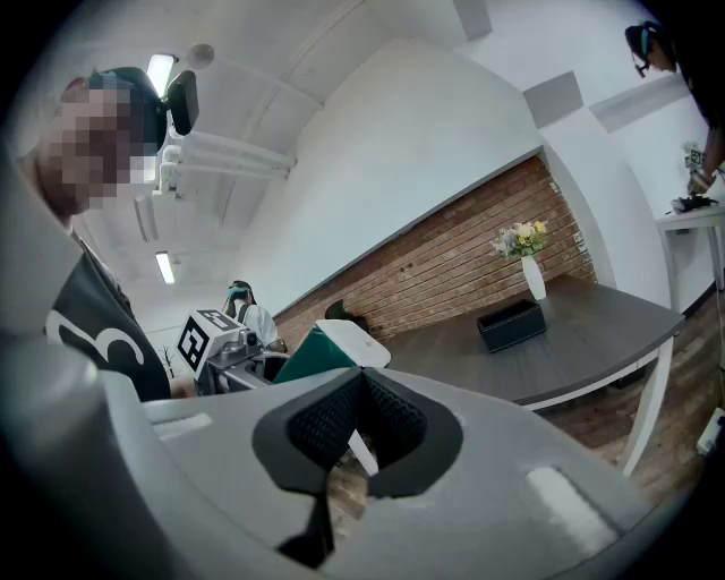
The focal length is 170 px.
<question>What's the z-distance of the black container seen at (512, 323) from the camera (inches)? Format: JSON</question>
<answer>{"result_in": 16.1}</answer>
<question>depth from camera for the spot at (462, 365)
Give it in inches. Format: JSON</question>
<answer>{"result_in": 18.9}</answer>
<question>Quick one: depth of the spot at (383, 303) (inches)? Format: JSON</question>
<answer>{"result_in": 49.9}</answer>
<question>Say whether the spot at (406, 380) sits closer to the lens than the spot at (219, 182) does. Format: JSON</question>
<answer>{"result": true}</answer>
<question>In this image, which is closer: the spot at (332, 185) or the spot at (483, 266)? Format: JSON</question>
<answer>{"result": "spot at (483, 266)"}</answer>
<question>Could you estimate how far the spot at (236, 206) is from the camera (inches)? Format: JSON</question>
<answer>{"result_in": 69.0}</answer>
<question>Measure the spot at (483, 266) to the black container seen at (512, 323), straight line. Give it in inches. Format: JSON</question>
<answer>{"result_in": 21.5}</answer>
